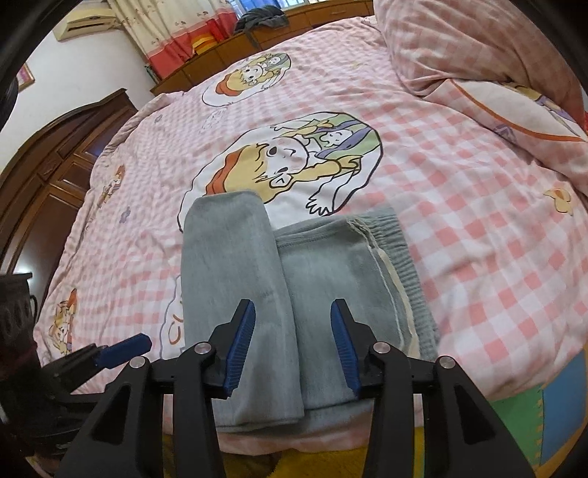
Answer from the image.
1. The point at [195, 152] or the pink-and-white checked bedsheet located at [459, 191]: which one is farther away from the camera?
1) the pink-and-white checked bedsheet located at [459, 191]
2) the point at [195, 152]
2
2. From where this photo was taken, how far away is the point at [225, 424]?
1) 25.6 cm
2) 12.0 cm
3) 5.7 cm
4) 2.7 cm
2
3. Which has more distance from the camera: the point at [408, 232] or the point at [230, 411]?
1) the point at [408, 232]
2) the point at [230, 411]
1
